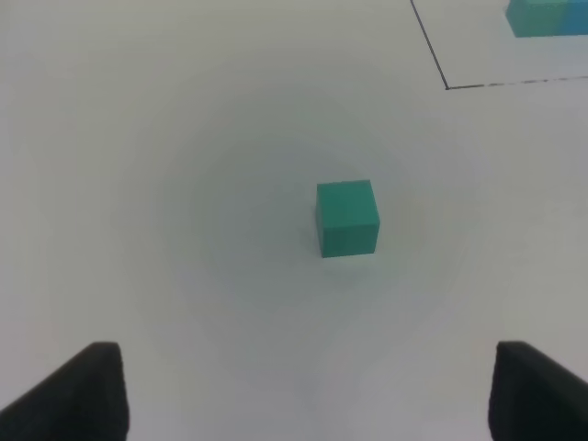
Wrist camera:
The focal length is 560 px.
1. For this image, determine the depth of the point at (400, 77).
around 542 millimetres
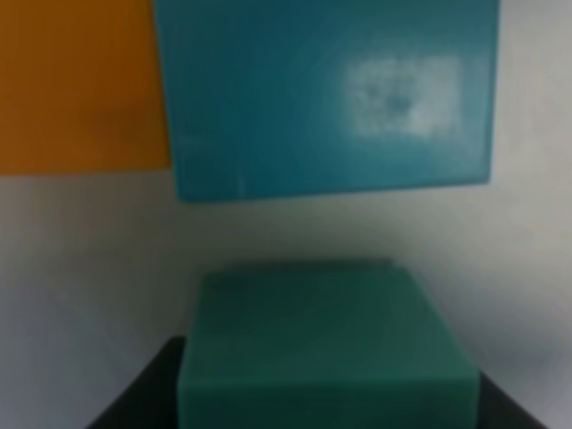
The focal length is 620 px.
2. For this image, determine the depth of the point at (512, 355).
around 154 millimetres
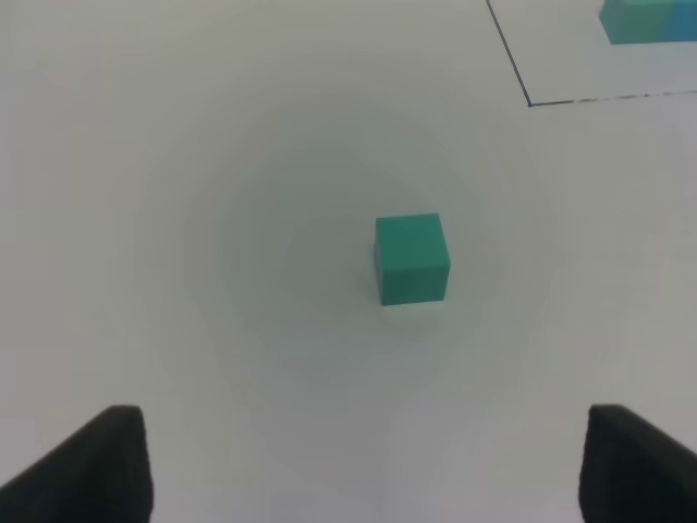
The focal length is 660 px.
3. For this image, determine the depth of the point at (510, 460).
around 367 millimetres
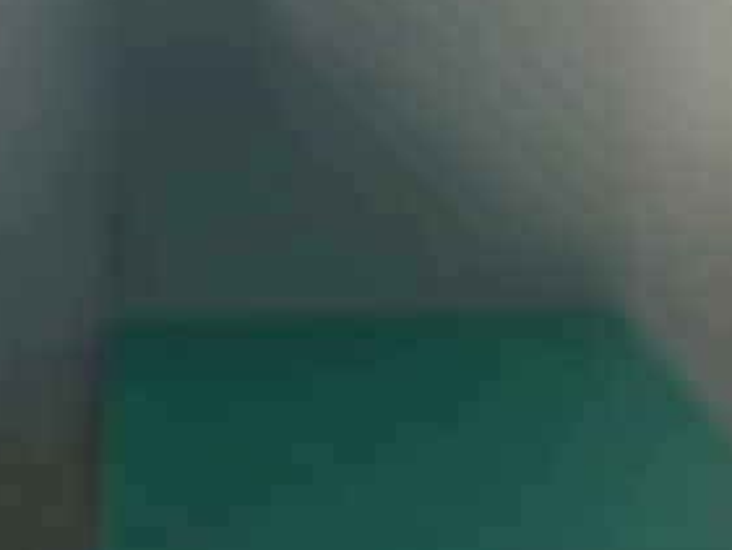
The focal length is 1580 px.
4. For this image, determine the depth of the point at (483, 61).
around 137 millimetres
